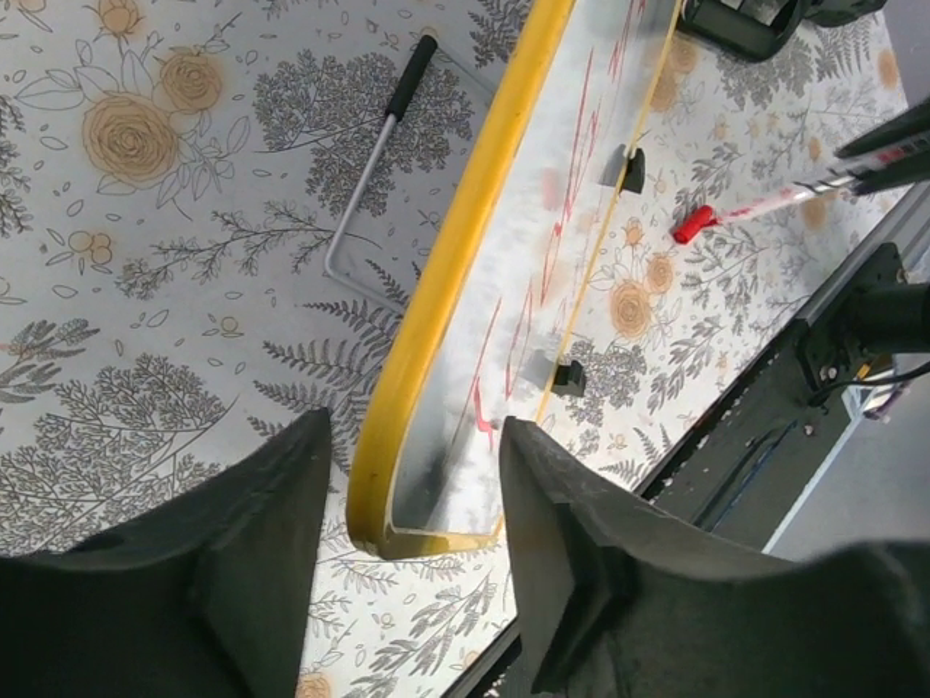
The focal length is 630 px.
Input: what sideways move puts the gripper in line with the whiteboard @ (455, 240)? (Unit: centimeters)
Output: Right: 0.7 cm
